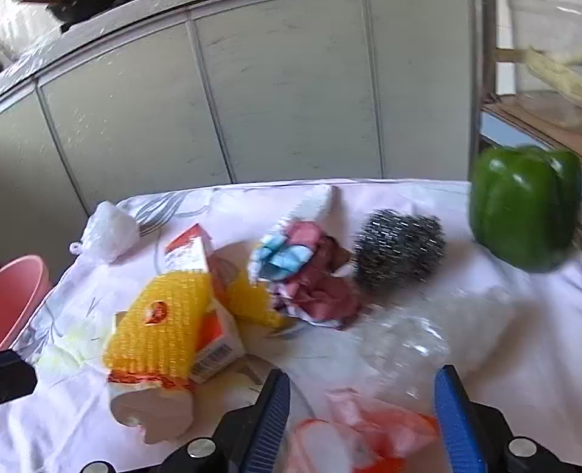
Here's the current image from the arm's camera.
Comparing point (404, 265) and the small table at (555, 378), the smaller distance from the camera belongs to the small table at (555, 378).
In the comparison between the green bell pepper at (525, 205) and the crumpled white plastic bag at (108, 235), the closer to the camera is the green bell pepper.
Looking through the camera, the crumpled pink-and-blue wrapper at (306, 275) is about 206 millimetres away.
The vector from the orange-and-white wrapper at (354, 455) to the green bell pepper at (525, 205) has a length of 179 millimetres.
